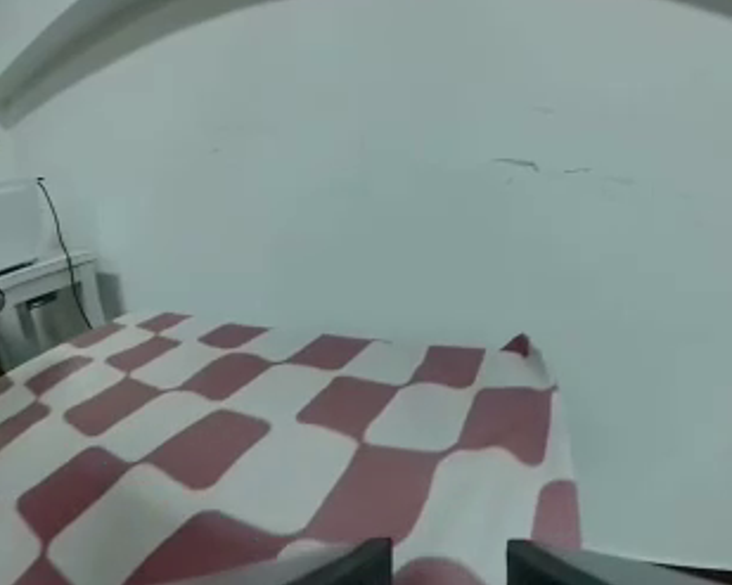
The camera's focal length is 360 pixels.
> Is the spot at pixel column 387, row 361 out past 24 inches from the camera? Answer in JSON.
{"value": false}
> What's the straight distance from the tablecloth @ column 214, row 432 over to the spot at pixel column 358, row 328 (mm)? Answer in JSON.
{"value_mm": 530}
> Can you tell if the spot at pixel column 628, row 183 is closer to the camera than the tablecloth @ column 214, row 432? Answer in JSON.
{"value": false}
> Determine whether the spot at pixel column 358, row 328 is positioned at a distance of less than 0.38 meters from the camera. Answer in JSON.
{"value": false}
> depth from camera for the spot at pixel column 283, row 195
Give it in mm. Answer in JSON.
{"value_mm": 788}
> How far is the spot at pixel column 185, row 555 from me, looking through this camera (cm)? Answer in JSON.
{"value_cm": 15.8}
